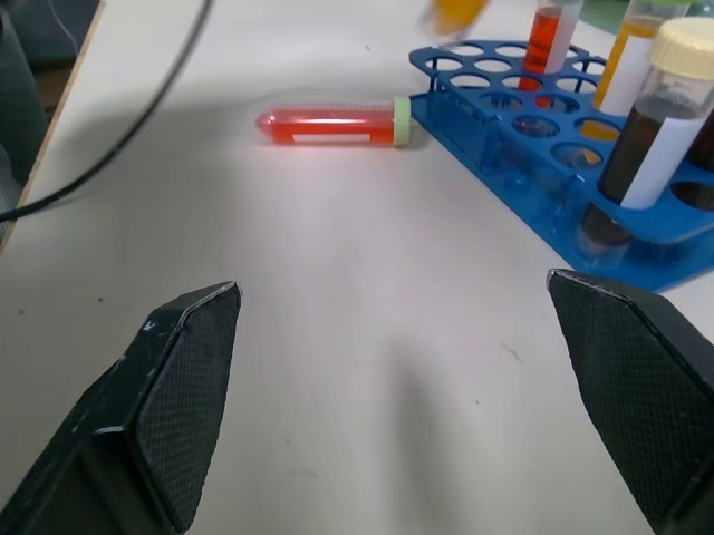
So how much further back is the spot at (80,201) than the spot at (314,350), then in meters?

0.076 m

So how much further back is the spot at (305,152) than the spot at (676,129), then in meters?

0.139 m

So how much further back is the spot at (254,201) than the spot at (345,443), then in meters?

0.108 m

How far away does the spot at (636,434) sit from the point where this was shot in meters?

0.070 m

